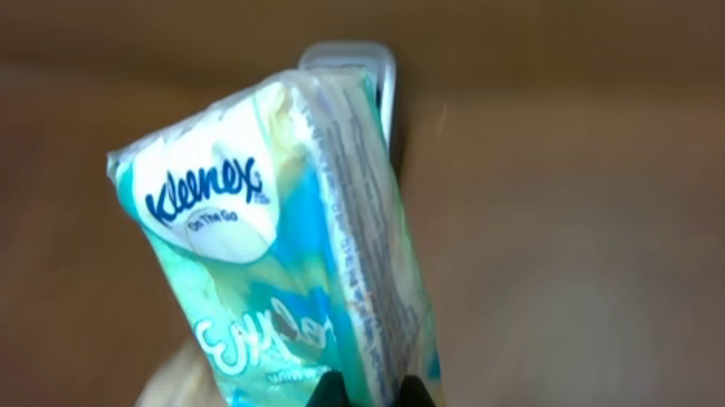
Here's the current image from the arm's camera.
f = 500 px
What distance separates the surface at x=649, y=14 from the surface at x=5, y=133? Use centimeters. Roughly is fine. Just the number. 71
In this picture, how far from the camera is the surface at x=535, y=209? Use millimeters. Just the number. 421
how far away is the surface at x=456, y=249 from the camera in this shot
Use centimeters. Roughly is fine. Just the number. 43
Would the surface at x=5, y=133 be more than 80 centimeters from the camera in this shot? No.
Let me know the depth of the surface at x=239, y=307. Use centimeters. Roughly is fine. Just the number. 10
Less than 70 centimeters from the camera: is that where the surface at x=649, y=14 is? Yes.
